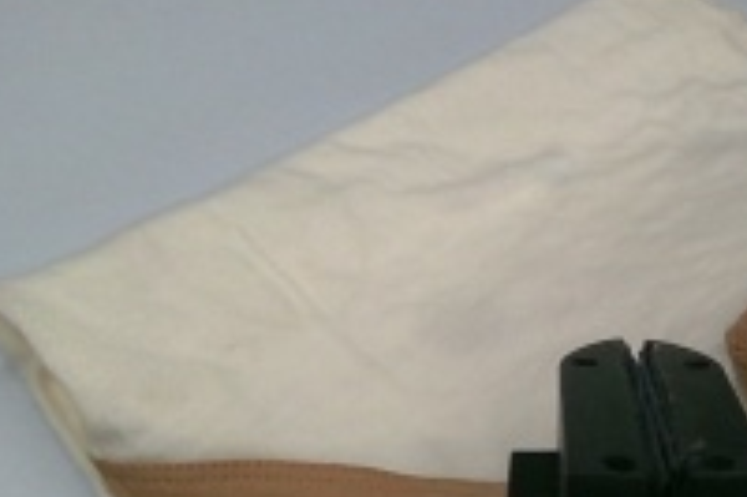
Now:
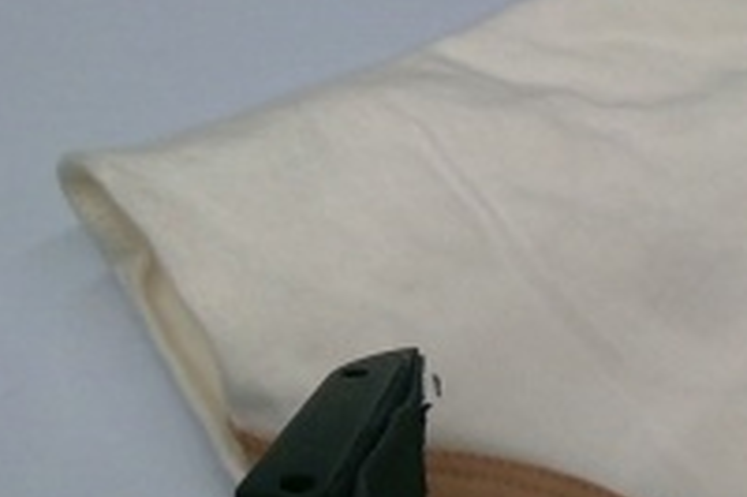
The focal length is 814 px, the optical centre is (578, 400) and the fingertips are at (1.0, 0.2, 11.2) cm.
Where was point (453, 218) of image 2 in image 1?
[266, 295]
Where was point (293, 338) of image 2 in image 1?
[135, 386]
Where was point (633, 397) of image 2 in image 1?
[407, 406]
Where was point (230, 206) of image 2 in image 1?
[83, 301]
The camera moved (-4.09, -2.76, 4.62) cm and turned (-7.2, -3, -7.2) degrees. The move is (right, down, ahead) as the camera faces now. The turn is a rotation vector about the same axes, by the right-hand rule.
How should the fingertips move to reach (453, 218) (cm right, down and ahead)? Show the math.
Match in image 1: (266, 295)
Lens distortion: small
Without the rotation = (266, 295) rotated by (7.2, 3, 7.2) degrees = (328, 155)
Shift in x = 328 - 453 = -125 px
Pixels from centre = 328 - 578 = -250 px
Depth = (focal length * move right - pixels from centre * move ahead) / shift = (814 * (-4.09) - (-250) * 4.62) / (-125) = (-3329.26 - (-1155)) / (-125) = -2174.26 / (-125) = 17.4 cm
Right of the camera = (x - centre x) * depth / focal length = (453 - 578) * 17.4 / 814 = -2.7 cm
Down from the camera = (y - centre y) * depth / focal length = (218 - 400) * 17.4 / 814 = -3.9 cm
From the fingertips = (right, down, depth) - fingertips = (-2.7, -3.9, 17.4) - (1.0, 0.2, 11.2) = (-3.7, -4.1, 6.2) cm
Between the fingers? no
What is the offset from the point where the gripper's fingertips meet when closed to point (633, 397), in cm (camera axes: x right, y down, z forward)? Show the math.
Match in image 1: (407, 406)
Lens distortion: small
Without the rotation = (407, 406) rotated by (7.2, 3, 7.2) degrees = (457, 285)
Shift in x = 457 - 633 = -176 px
Pixels from centre = 457 - 578 = -121 px
Depth = (focal length * move right - pixels from centre * move ahead) / shift = (814 * (-4.09) - (-121) * 4.62) / (-176) = (-3329.26 - (-559.02)) / (-176) = -2770.24 / (-176) = 15.7 cm
Right of the camera = (x - centre x) * depth / focal length = (633 - 578) * 15.7 / 814 = 1.1 cm
Down from the camera = (y - centre y) * depth / focal length = (397 - 400) * 15.7 / 814 = -0.1 cm
From the fingertips = (right, down, depth) - fingertips = (1.1, -0.1, 15.7) - (1.0, 0.2, 11.2) = (0.1, -0.3, 4.5) cm
Between the fingers? no
